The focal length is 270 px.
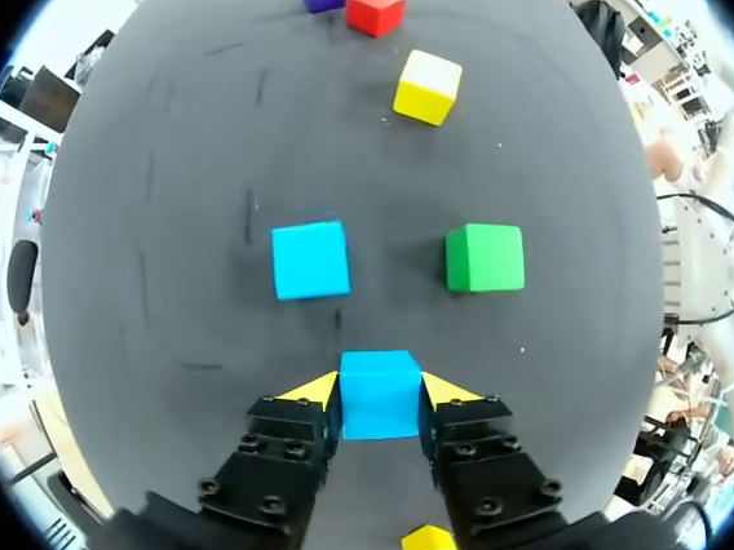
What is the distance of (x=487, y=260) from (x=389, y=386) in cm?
6.9

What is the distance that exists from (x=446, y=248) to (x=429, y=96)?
0.08 metres

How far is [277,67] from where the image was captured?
0.460ft

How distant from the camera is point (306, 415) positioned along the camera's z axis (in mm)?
73

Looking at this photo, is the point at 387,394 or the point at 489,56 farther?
the point at 489,56

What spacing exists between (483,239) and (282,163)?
0.376ft

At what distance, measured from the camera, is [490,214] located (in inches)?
5.69

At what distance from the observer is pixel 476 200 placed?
0.473 ft

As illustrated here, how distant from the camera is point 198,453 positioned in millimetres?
134

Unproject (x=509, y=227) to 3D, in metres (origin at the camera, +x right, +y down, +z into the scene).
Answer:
(0.067, -0.022, 0.114)

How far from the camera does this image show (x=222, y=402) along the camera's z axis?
0.14 metres

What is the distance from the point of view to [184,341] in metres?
0.14

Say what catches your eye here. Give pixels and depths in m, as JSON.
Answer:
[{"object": "blue cube", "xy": [379, 402], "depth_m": 0.095}]

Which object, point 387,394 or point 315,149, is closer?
point 387,394

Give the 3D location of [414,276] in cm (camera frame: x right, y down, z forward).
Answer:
(2.5, 0.1, 14.2)

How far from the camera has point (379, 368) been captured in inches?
3.97

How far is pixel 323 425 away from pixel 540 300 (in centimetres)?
14.5

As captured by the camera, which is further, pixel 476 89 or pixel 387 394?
pixel 476 89
